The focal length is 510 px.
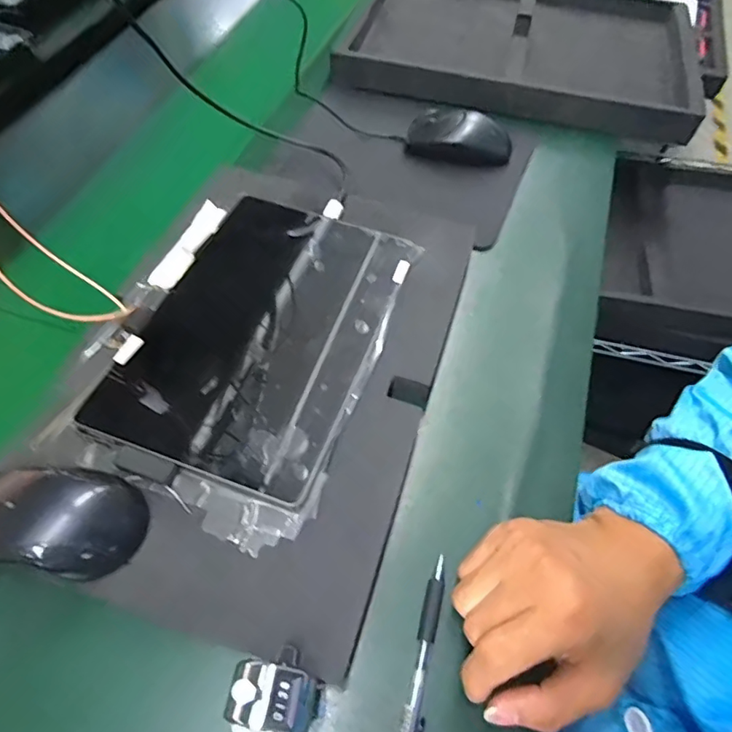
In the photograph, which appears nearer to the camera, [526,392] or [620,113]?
[526,392]

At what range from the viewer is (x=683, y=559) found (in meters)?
0.293

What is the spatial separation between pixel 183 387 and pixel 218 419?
7.6 centimetres

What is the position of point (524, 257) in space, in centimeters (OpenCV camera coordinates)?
(15.1, -10.2, 50.0)

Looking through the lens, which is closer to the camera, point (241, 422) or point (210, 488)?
point (210, 488)

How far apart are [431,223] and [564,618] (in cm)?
35.7

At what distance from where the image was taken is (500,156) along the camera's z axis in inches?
22.44

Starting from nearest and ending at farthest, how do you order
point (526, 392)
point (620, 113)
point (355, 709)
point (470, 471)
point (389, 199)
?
1. point (355, 709)
2. point (470, 471)
3. point (526, 392)
4. point (389, 199)
5. point (620, 113)

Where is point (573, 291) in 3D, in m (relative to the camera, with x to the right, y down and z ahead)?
(0.186, -0.065, 0.469)

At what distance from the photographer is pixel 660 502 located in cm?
31.1

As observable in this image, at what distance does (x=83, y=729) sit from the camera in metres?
0.274

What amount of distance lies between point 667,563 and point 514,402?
0.494ft

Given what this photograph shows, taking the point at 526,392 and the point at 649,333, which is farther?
the point at 649,333

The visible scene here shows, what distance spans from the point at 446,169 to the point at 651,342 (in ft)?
1.075

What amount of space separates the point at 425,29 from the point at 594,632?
76.0cm

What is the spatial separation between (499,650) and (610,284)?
19.37 inches

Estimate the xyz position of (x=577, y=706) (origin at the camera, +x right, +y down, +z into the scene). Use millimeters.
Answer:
(109, 176, 253)

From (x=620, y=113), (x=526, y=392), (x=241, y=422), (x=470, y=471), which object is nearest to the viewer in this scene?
(x=470, y=471)

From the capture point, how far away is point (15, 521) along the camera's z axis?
278 mm

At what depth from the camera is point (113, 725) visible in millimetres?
278

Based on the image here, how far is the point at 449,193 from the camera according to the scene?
1.766ft

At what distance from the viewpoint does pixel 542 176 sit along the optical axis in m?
0.555

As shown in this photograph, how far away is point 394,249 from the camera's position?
44.8cm
